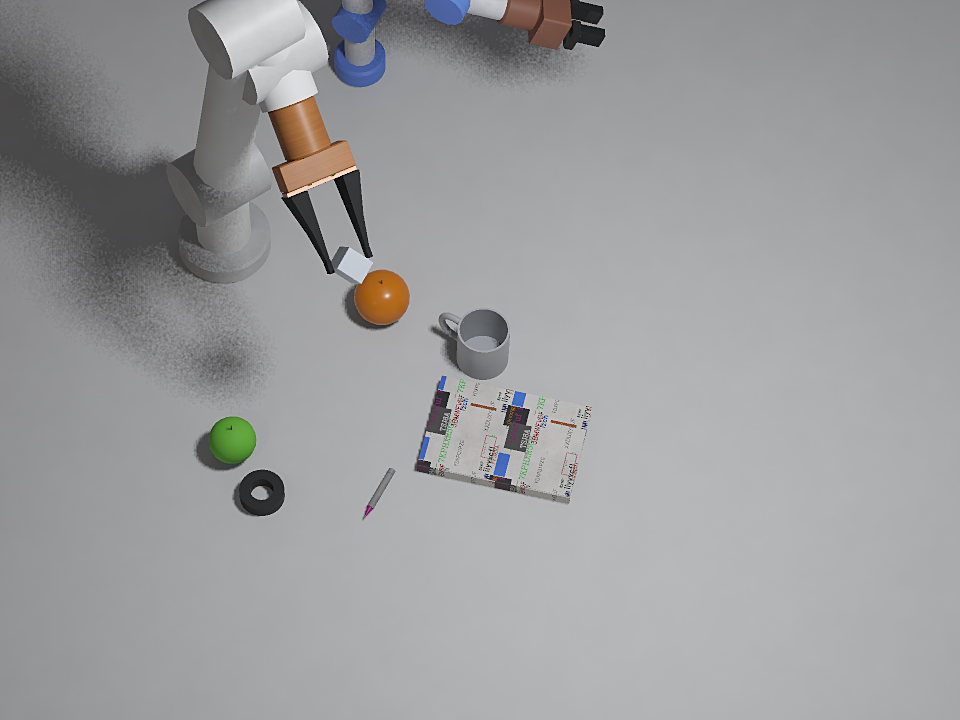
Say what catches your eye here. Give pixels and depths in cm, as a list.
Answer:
- block [351,265]: 395.1 cm
- pen [379,491]: 419.8 cm

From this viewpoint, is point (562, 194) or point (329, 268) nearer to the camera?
point (329, 268)

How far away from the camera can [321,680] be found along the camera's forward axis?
13.326ft

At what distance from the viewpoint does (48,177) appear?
175.64 inches

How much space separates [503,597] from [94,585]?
0.550m

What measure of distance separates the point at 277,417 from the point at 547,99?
66.8 cm

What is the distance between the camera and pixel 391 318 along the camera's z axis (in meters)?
4.306

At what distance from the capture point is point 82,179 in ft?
14.635

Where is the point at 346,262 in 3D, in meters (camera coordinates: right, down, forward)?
(-0.172, -0.125, 3.949)

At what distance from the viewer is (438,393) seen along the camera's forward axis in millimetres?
4269

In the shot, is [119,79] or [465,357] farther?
[119,79]

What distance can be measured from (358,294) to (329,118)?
34.8 centimetres

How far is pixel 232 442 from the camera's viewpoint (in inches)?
164.53

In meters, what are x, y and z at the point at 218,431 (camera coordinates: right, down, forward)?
(-0.356, 0.097, 4.187)

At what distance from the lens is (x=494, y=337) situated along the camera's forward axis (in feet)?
14.210

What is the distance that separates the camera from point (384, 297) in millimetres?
4289

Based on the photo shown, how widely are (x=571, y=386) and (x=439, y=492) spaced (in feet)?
0.823

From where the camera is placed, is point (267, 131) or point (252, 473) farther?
point (267, 131)
